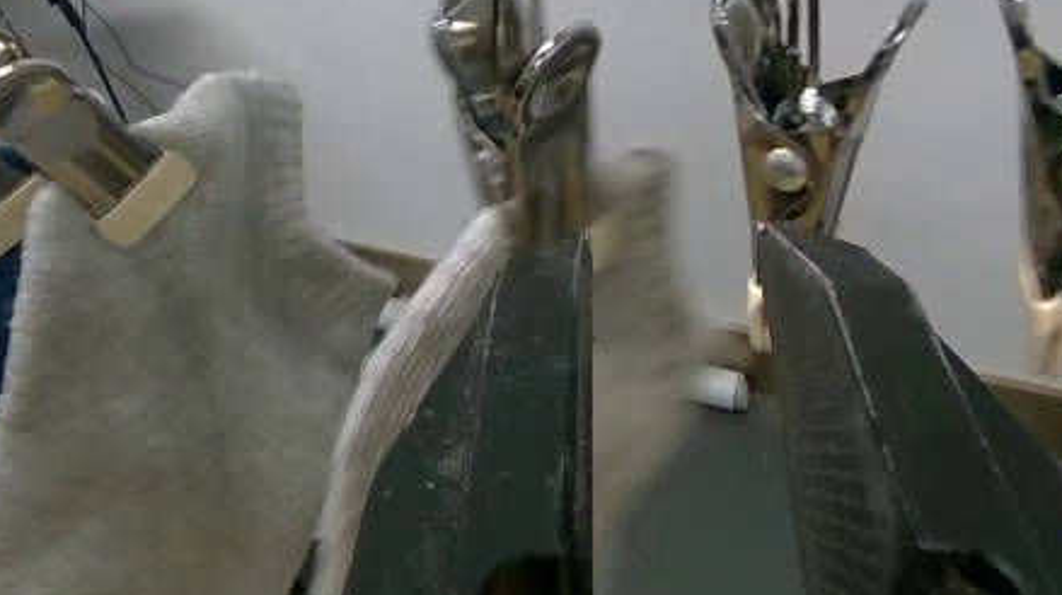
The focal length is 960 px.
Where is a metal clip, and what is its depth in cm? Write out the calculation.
Location: (127, 180)
Edges: (1, 69), (163, 214)
Apparent size = √((163 - 1)² + (214 - 69)²) = 217 px
Actual size ≈ 4.1 cm
Distance from the camera = focal length · actual size / apparent size = 960 · 4.1 / 217 = 18.1 cm
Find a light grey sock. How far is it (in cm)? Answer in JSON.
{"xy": [134, 535], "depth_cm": 20.0}
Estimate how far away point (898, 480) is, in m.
0.06
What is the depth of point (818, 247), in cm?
9.3
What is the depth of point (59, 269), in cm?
18.2
